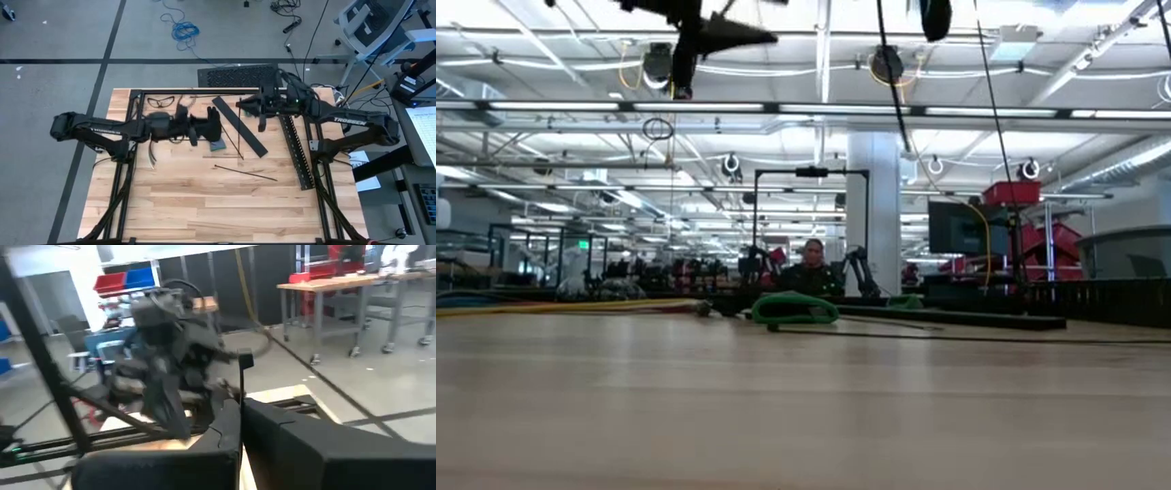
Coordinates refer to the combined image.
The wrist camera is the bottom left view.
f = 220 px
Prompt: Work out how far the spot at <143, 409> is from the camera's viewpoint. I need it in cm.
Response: ~26.0 centimeters

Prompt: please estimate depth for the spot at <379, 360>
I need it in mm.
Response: ~2765 millimeters

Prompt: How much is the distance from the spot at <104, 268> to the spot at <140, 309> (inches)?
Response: ~184.9 inches

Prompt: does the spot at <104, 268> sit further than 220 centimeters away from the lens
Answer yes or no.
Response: yes

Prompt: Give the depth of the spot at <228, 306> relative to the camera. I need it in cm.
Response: ~429.2 centimeters

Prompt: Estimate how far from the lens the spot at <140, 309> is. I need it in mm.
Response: ~296 millimeters

